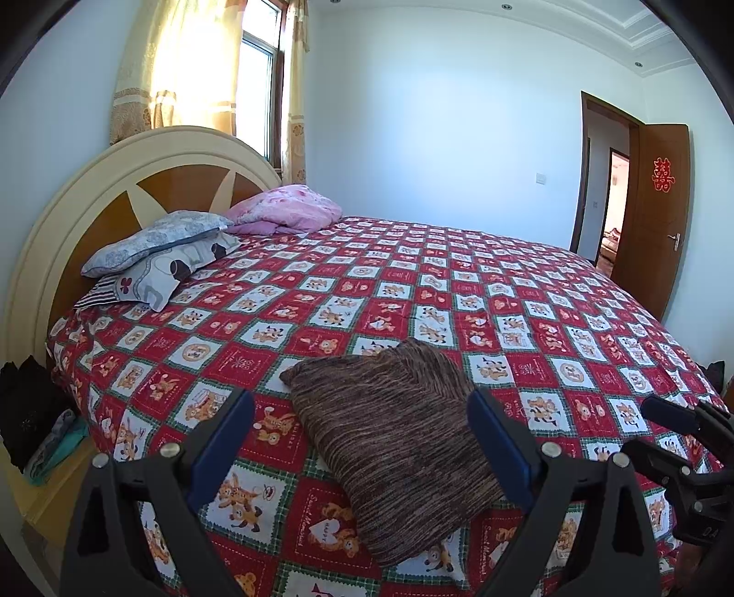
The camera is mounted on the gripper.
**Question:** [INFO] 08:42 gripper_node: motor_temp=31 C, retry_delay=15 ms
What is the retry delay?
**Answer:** 15 ms

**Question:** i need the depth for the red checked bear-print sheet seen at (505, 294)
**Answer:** 66.1 cm.

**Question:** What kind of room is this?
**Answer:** It is a bedroom with a large bed.

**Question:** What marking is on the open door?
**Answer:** It has a red Chinese double-happiness character on it.

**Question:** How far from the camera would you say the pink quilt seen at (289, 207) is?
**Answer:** 118.2 cm.

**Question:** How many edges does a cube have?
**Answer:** 12 edges

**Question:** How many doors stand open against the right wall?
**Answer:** One

